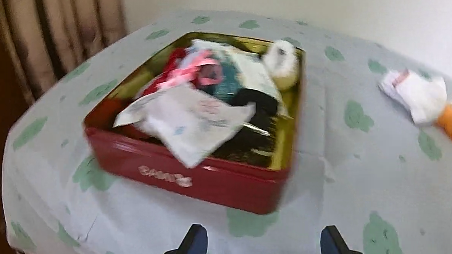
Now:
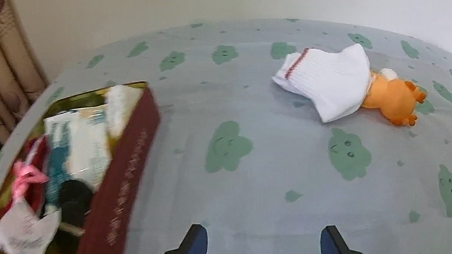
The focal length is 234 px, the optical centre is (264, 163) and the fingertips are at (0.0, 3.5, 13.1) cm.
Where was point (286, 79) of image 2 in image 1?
[392, 87]
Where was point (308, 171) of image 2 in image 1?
[409, 147]
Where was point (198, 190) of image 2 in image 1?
[344, 137]
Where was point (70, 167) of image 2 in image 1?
[243, 82]
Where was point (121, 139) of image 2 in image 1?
[292, 81]
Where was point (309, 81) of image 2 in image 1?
[410, 93]
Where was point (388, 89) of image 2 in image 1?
out of view
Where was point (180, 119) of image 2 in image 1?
[314, 88]
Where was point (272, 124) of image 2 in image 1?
[383, 113]
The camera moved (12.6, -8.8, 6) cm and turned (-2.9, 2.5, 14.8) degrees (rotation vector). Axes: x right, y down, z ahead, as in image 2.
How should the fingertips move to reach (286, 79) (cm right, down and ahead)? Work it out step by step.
Same point in image 1: (392, 87)
Lens distortion: too large to triangulate
Depth ≈ 26.5 cm
Right of the camera ≈ 2.6 cm
Down from the camera ≈ -10.0 cm
From the fingertips = (right, down, depth) − fingertips = (2.6, -10.0, 26.5) − (0.0, 3.5, 13.1) = (2.6, -13.5, 13.4) cm
Between the fingers? no
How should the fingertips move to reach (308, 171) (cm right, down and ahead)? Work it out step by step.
Same point in image 1: (409, 147)
Lens distortion: too large to triangulate
Depth ≈ 21.1 cm
Right of the camera = (x − centre x) × depth ÷ focal length = (308 − 264) × 21.1 ÷ 234 = 4.0 cm
Down from the camera = (y − centre y) × depth ÷ focal length = (171 − 163) × 21.1 ÷ 234 = 0.7 cm
From the fingertips = (right, down, depth) − fingertips = (4.0, 0.7, 21.1) − (0.0, 3.5, 13.1) = (4.0, -2.8, 8.0) cm
Between the fingers? no
